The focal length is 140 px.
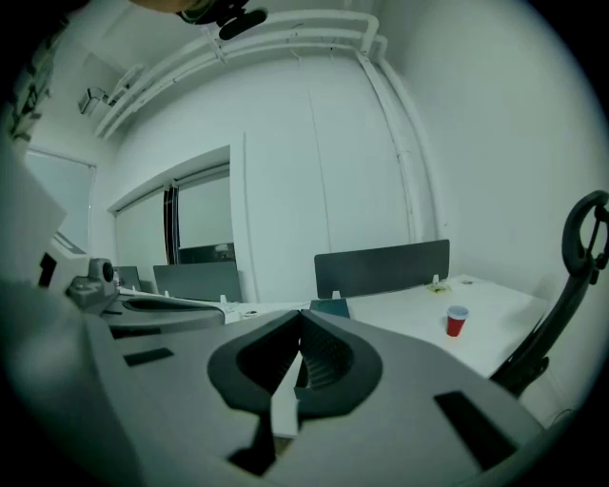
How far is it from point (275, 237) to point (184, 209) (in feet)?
3.192

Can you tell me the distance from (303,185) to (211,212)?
77.6cm

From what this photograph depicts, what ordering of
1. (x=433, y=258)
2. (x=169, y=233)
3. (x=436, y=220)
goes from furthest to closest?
(x=169, y=233)
(x=436, y=220)
(x=433, y=258)

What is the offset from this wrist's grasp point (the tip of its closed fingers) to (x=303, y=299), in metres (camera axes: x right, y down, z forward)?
(0.000, 0.300, 0.728)

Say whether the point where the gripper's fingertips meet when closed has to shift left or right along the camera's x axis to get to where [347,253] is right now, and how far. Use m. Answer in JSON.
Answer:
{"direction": "right", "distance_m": 0.223}

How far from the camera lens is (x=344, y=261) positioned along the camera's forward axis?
2.284 feet

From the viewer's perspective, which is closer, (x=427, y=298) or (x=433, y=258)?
(x=427, y=298)

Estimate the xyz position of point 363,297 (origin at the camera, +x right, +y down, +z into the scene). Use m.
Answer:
(0.315, 0.301, 0.709)

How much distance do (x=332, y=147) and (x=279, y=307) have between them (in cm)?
97.7

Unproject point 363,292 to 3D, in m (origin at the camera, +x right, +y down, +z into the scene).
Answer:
(0.310, 0.271, 0.702)

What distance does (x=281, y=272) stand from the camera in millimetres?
837

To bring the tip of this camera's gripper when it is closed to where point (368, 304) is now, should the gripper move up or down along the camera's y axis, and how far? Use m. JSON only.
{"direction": "down", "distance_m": 0.254}

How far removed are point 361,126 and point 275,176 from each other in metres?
0.663

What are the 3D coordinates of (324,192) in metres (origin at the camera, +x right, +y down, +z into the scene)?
(0.115, -0.280, 0.803)

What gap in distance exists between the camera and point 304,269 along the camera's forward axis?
0.828 metres

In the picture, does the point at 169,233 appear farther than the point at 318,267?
Yes

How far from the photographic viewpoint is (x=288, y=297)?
2.757ft

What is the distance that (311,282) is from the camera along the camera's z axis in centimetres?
82.8

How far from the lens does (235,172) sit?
81.5cm

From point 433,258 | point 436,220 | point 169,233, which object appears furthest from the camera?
point 169,233

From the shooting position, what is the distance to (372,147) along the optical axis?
77.2 cm

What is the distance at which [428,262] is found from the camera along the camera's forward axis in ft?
2.150

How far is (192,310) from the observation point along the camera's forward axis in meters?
0.104

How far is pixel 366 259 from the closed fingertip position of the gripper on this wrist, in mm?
665

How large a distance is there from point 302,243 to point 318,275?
20.9 cm

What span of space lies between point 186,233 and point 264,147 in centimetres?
98.3

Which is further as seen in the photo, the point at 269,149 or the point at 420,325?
the point at 269,149
